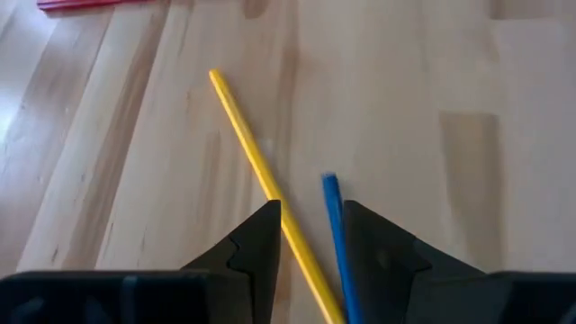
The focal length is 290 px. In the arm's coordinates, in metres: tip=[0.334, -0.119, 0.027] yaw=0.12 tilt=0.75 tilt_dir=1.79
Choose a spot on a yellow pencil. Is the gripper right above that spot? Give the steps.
Yellow pencil: at (269, 184)
Where the gripper would land: (317, 235)
Offset right in the image ≈ -0.025 m
Offset up in the image ≈ 0.026 m
Image right, in the arm's axes = (cos(yaw), sin(yaw)) = (cos(0.12), sin(0.12)) = (0.993, 0.120)
Image up, in the arm's axes = (-sin(yaw), cos(yaw)) = (-0.120, 0.993)
Move = offset right × image right + offset up × image up = -0.025 × (0.993, 0.120) + 0.026 × (-0.120, 0.993) = (-0.028, 0.023) m
Goal = tip + move = (0.334, -0.119) + (-0.028, 0.023) = (0.306, -0.096) m
Length of the move = √((-0.028)² + 0.023²) = 0.036 m
Lined up (within 0.02 m)? 0.036 ≥ 0.02, so no
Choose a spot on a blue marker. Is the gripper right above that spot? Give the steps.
Blue marker: at (336, 231)
Where the gripper would land: (317, 235)
Offset right in the image ≈ 0.009 m
Offset up in the image ≈ 0.000 m
Image right, in the arm's axes = (cos(yaw), sin(yaw)) = (cos(0.12), sin(0.12)) = (0.993, 0.120)
Image up, in the arm's axes = (-sin(yaw), cos(yaw)) = (-0.120, 0.993)
Move = offset right × image right + offset up × image up = 0.009 × (0.993, 0.120) + 0.000 × (-0.120, 0.993) = (0.009, 0.001) m
Goal = tip + move = (0.334, -0.119) + (0.009, 0.001) = (0.343, -0.118) m
Length of the move = √(0.009² + 0.001²) = 0.009 m
Lined up (within 0.02 m)? 0.009 < 0.02, so yes
